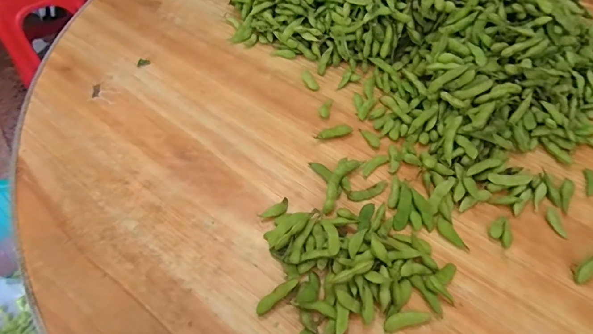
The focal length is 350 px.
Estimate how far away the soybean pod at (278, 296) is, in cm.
31.4
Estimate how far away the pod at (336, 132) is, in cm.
42.5
